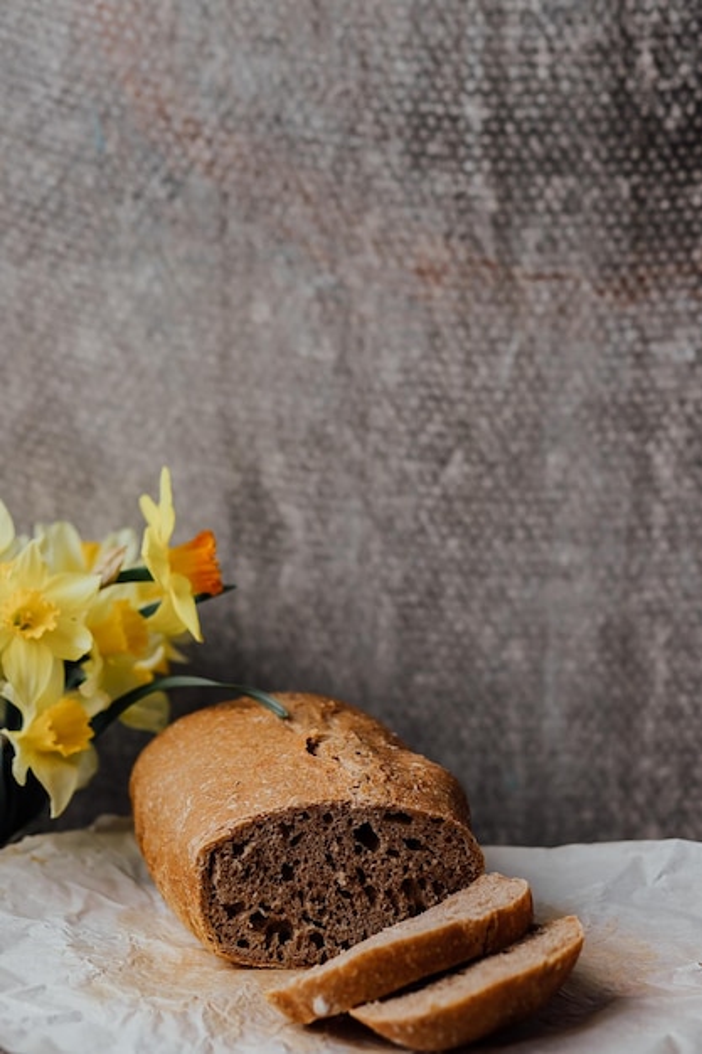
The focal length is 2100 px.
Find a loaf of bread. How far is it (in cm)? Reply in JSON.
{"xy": [295, 829], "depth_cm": 86.7}
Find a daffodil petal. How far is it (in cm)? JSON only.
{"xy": [186, 605], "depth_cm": 94.8}
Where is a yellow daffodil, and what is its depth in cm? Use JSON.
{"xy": [179, 561], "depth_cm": 96.1}
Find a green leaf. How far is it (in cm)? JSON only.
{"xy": [179, 684], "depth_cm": 96.6}
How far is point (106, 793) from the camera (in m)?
1.10
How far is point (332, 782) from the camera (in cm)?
87.7
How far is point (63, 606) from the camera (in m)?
0.93
